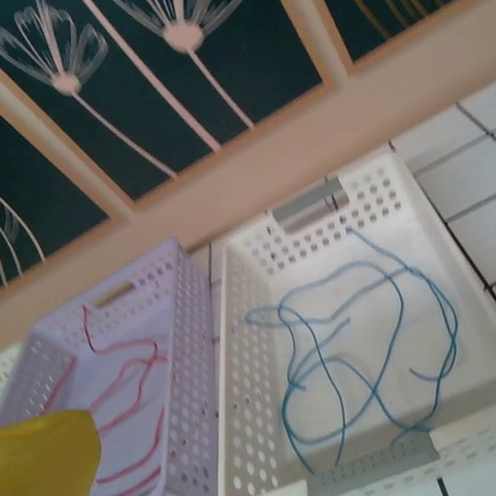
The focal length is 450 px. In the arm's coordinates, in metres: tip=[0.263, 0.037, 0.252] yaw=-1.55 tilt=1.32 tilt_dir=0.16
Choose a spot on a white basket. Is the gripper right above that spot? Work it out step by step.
White basket: pixel (481, 417)
Where the gripper would land: below the image
Offset right in the image ≈ 0.016 m
Offset up in the image ≈ 0.075 m
Image right, in the arm's axes = (cos(yaw), sin(yaw)) = (cos(-1.55), sin(-1.55)) = (0.021, -1.000)
Image up, in the arm's axes = (-sin(yaw), cos(yaw)) = (1.000, 0.021)
Move = offset right × image right + offset up × image up = 0.016 × (0.021, -1.000) + 0.075 × (1.000, 0.021) = (0.075, -0.014) m
New position = tip + move = (0.263, 0.037) + (0.075, -0.014) = (0.338, 0.023) m
Length of the move = √(0.075² + (-0.014)²) = 0.076 m
Lined up (within 0.02 m)? 0.076 ≥ 0.02, so no
